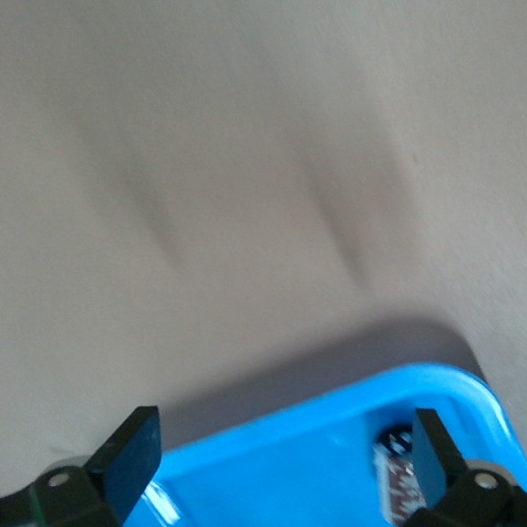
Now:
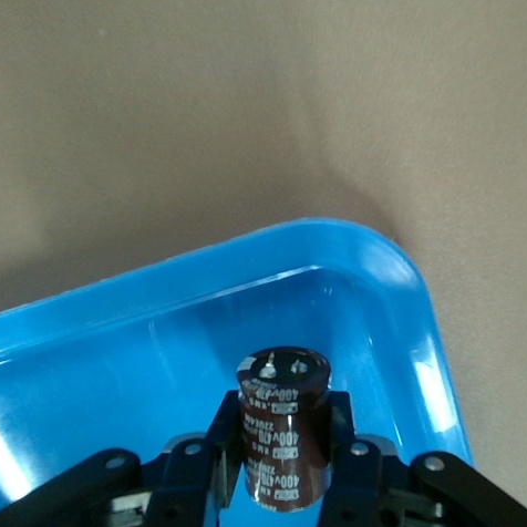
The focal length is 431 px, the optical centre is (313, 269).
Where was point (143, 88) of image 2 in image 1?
[289, 281]
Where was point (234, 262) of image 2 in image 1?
[370, 399]
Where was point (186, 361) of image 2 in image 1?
[333, 447]
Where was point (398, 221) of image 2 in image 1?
[471, 344]
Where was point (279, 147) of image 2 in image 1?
[383, 306]
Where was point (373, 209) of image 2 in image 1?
[453, 338]
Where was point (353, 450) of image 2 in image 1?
on the gripper
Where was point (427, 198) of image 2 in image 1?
[491, 327]
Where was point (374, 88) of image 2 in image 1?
[443, 263]
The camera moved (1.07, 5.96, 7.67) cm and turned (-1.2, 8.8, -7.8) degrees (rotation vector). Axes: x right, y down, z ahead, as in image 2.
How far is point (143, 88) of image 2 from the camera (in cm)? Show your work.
Match in image 1: (289, 281)
Lens distortion: small
With the camera's turn undone = (289, 281) rotated by (1.2, -8.8, 7.8) degrees = (221, 264)
Disparity in y = 264 - 88 = 176 px
Pixels from centre = 264 - 269 = -5 px
Depth = (focal length * move down - pixels from centre * move ahead) / disparity = (431 * 5.96 - (-5) * 7.67) / 176 = (2568.76 - (-38.35)) / 176 = 2607.11 / 176 = 14.8 cm
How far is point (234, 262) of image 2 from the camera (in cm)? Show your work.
Match in image 1: (370, 399)
Lens distortion: small
With the camera's turn undone = (370, 399) rotated by (1.2, -8.8, 7.8) degrees = (286, 391)
Disparity in y = 391 - 262 = 129 px
Pixels from centre = 391 - 269 = 122 px
Depth = (focal length * move down - pixels from centre * move ahead) / disparity = (431 * 5.96 - 122 * 7.67) / 129 = (2568.76 - 935.74) / 129 = 1633.02 / 129 = 12.7 cm
